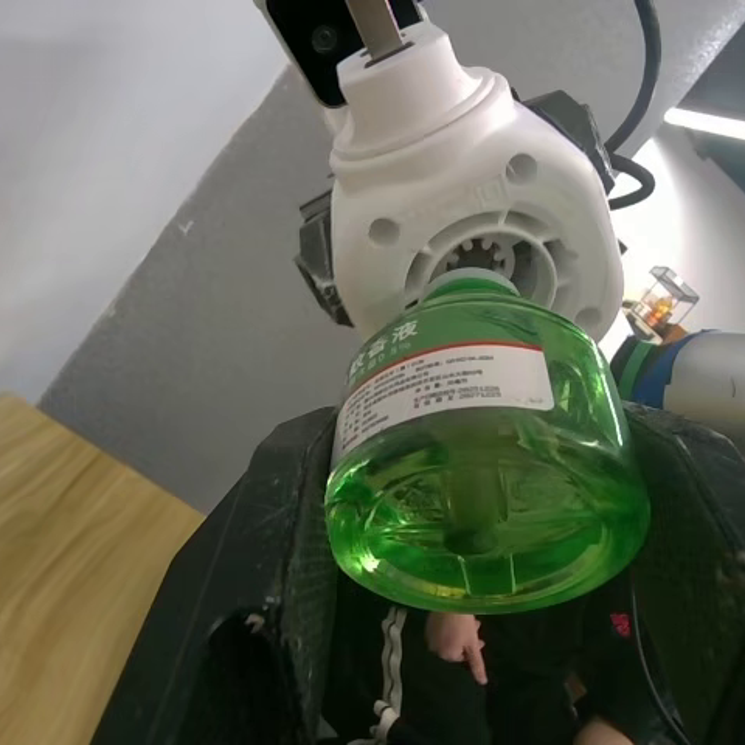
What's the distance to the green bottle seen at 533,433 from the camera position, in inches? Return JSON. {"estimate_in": 3}
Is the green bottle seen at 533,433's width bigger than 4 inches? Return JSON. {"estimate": false}
